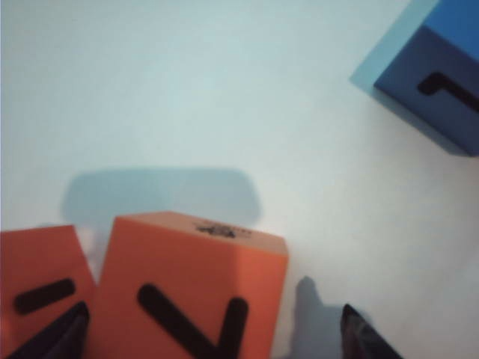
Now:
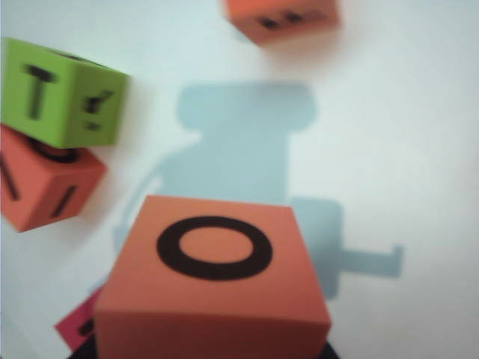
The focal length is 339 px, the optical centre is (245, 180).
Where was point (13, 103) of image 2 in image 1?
out of view
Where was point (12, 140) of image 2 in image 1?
out of view
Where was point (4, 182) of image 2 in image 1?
out of view
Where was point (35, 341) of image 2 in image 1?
out of view
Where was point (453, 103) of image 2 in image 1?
[314, 127]
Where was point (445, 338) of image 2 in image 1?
out of view
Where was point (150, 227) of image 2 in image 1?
moved
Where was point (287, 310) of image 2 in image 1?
moved
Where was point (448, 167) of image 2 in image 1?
[324, 204]
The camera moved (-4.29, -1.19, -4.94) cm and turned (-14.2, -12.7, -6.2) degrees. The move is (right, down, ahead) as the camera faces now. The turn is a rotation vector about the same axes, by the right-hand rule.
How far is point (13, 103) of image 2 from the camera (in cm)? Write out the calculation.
Same point in image 1: out of view, so can't triangulate
Depth ≈ 19.7 cm
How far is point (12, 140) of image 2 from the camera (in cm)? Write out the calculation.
Same point in image 1: out of view, so can't triangulate
Depth ≈ 20.3 cm
